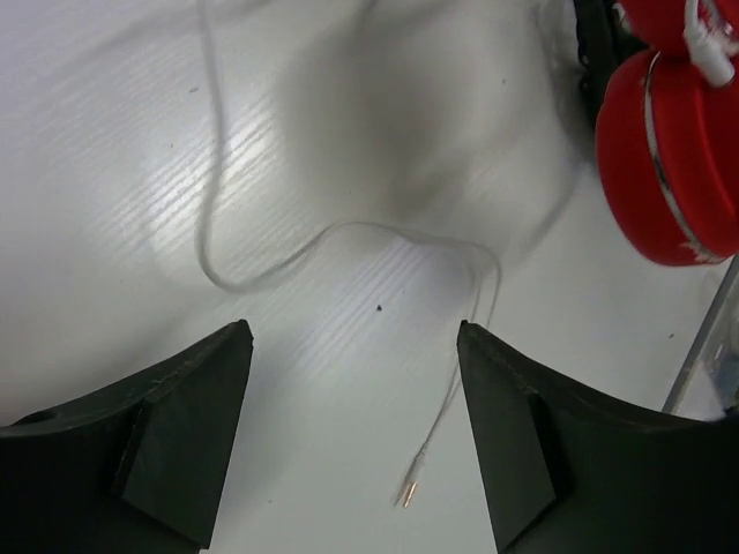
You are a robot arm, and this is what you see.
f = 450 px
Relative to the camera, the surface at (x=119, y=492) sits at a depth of 7.4cm.
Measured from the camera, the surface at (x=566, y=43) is 33.3cm away.
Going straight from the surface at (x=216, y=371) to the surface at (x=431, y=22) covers 23.7cm.
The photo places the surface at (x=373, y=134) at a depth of 24.3cm.
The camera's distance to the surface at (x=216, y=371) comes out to 12.0cm.
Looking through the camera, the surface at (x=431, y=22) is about 26.2cm away.
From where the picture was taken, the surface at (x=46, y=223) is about 16.6cm away.
